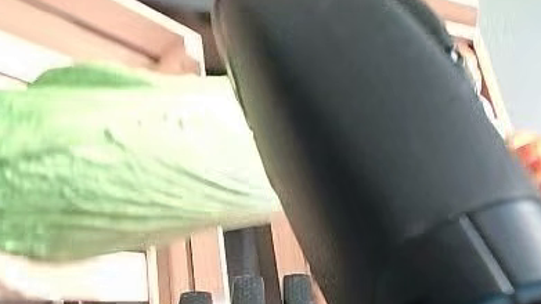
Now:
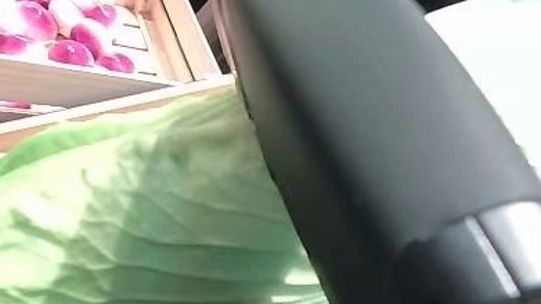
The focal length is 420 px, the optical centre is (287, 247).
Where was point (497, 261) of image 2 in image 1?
moved
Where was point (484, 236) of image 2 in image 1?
moved
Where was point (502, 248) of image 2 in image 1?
moved
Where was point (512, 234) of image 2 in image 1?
moved
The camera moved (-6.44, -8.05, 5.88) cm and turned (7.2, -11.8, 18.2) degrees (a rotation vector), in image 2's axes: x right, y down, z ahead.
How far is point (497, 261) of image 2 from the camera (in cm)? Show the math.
In image 1: it moved, so can't triangulate
Depth by eye ≈ 5.1 cm
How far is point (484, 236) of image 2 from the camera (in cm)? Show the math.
In image 1: it moved, so can't triangulate
Depth by eye ≈ 5.2 cm
